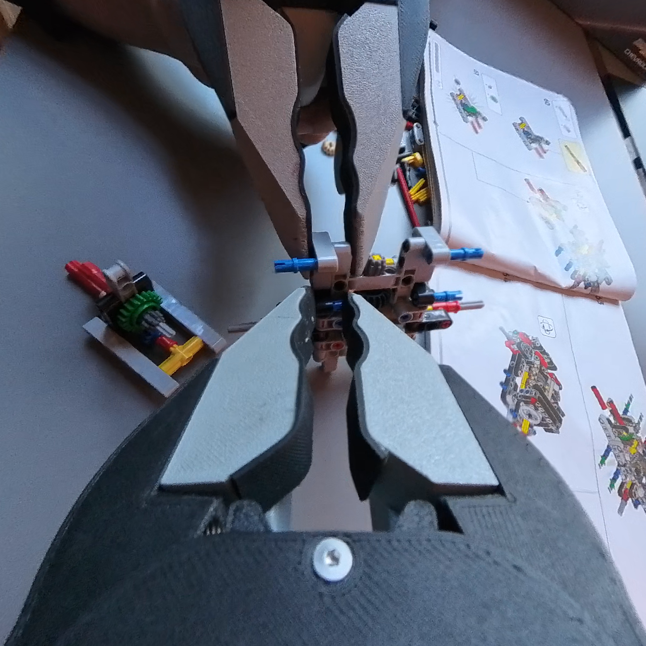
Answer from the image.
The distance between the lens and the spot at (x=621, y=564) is 0.20 m.
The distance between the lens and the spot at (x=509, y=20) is 0.42 m.
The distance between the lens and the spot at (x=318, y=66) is 0.16 m.
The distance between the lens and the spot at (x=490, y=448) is 0.07 m.
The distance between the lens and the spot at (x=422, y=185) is 0.28 m.
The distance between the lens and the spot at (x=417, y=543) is 0.05 m.
